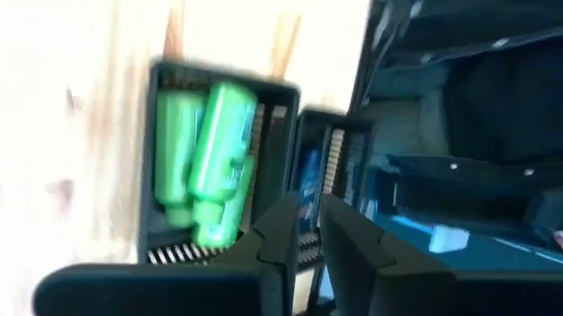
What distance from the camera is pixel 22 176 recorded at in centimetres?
17.1

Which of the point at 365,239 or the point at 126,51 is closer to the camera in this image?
the point at 365,239

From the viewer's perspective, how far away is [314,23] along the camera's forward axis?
29.7cm

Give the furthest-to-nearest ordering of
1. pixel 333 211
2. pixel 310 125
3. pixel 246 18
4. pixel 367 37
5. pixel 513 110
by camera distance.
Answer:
pixel 513 110 > pixel 367 37 > pixel 310 125 > pixel 246 18 > pixel 333 211

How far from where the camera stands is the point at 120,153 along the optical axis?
0.666ft

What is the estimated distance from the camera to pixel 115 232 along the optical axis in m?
0.21

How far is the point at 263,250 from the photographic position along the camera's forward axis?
63 mm

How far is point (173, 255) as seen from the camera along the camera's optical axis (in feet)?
0.74

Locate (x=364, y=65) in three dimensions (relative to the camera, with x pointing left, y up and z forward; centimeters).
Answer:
(-10.4, 11.7, 36.4)

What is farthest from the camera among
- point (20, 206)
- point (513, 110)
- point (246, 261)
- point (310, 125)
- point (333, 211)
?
point (513, 110)

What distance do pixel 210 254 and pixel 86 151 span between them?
120mm

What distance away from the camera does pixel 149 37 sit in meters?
0.20

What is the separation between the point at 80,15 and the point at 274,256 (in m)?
0.20

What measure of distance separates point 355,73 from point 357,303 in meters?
0.33

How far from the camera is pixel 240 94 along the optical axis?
20.5 cm

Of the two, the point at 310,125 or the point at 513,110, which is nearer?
the point at 310,125

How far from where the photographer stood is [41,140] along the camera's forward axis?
17.4 cm

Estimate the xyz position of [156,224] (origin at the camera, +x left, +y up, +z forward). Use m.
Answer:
(0.097, -0.052, 0.225)

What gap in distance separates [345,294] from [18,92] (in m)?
0.20

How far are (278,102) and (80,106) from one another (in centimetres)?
13.6

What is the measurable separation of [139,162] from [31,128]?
6.5cm

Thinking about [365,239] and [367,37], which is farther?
[367,37]

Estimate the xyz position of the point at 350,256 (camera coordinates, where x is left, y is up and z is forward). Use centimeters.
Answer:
(-1.7, -2.4, 7.0)
